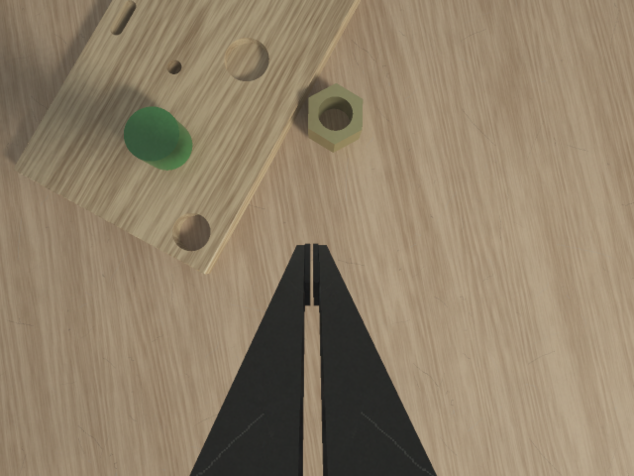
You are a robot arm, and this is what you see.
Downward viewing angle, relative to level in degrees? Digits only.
87
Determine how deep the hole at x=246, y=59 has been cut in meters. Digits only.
0.004
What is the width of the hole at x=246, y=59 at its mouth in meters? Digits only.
0.022
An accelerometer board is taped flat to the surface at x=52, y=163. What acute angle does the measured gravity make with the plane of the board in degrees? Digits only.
90
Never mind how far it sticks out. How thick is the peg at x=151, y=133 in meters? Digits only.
0.024
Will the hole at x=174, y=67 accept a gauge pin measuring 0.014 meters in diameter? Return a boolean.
false
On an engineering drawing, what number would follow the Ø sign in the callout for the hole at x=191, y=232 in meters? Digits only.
0.018
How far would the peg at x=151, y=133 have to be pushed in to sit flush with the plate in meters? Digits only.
0.016
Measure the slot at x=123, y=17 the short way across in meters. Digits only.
0.006
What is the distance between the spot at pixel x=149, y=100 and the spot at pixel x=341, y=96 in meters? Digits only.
0.093
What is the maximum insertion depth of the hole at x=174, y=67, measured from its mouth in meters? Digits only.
0.007
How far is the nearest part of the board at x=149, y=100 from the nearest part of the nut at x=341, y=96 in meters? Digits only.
0.004
